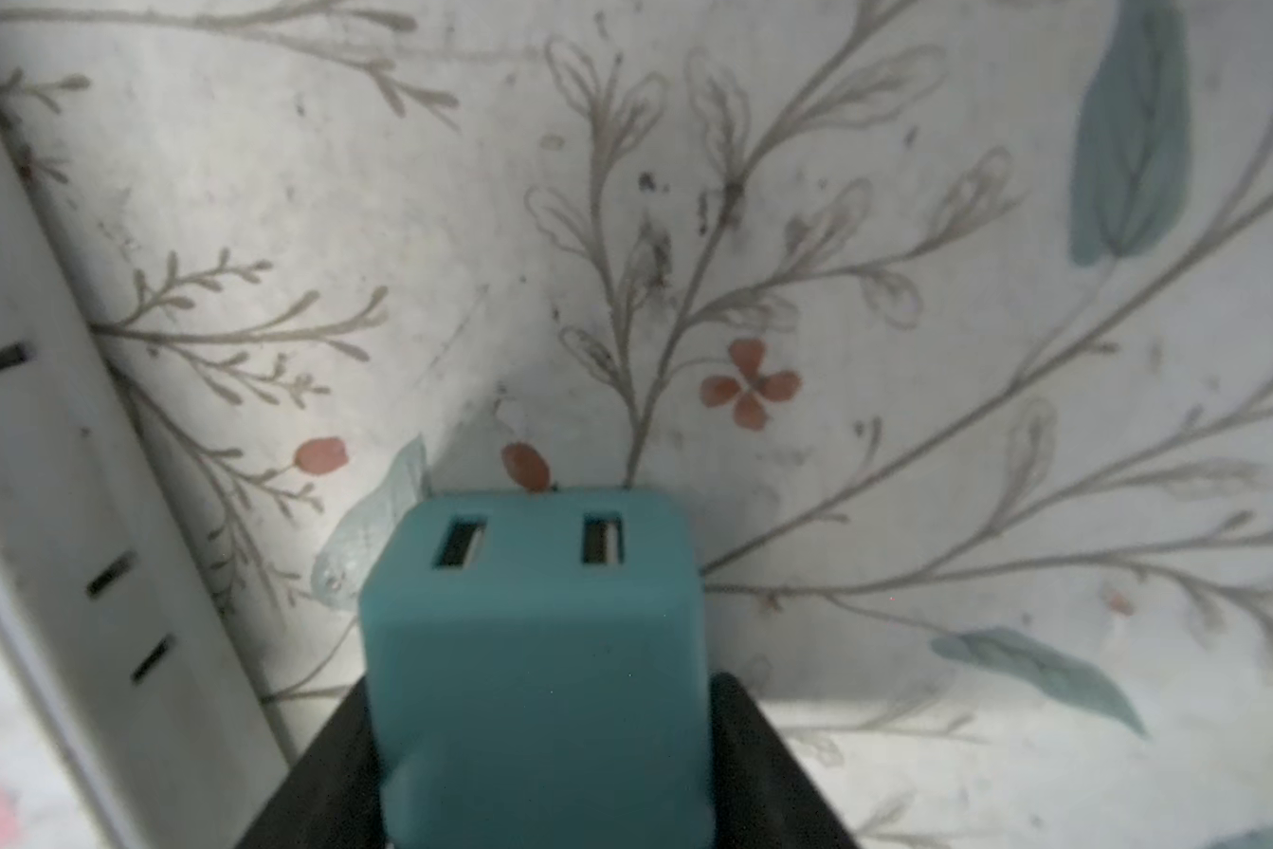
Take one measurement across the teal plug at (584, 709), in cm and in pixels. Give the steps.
Actual size ≈ 4.0 cm
Opposite edges: (371, 719), (708, 704)
Apparent size = √((708 − 371)² + (719 − 704)²) = 337 px
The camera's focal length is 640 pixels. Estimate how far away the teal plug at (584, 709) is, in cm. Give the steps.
Distance = focal length × actual size ÷ apparent size = 640 × 4.0 ÷ 337 = 7.6 cm
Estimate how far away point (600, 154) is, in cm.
8.1
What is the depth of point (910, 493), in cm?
8.9
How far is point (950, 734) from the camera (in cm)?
9.9
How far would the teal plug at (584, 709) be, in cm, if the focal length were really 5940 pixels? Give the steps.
Distance = focal length × actual size ÷ apparent size = 5940 × 4.0 ÷ 337 = 70.5 cm
